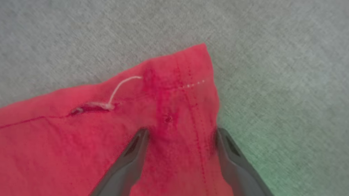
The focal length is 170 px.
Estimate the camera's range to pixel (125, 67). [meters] 0.113 meters
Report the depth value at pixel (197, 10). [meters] 0.109 meters
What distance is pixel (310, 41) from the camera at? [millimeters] 104 millimeters
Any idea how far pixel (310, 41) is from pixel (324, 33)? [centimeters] 1.1 centimeters
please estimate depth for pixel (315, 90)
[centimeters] 10.3 centimeters
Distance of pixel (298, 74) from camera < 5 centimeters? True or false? false
